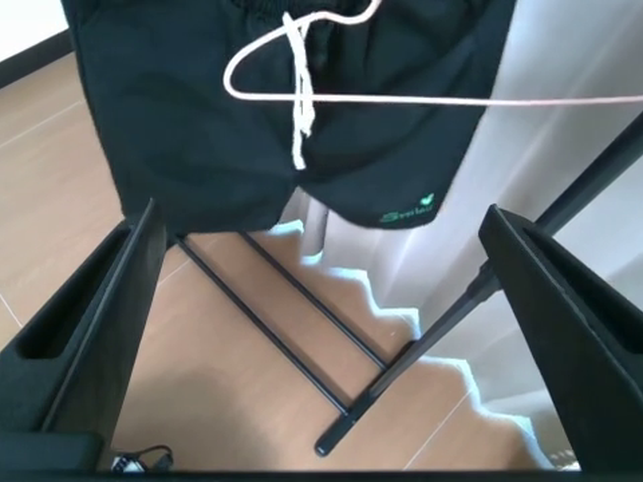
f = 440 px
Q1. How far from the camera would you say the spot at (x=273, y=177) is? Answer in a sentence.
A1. Its depth is about 59.3 centimeters.

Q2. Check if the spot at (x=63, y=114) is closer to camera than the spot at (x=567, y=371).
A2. No

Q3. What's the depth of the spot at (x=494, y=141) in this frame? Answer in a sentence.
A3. It's roughly 64.4 centimeters from the lens.

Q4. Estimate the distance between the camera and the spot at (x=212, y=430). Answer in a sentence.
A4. It's 108.7 centimeters away.

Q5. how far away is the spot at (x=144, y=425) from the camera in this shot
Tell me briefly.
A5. 107.4 centimeters or so.

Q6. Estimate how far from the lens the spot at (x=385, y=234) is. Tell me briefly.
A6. 104.9 centimeters from the camera.

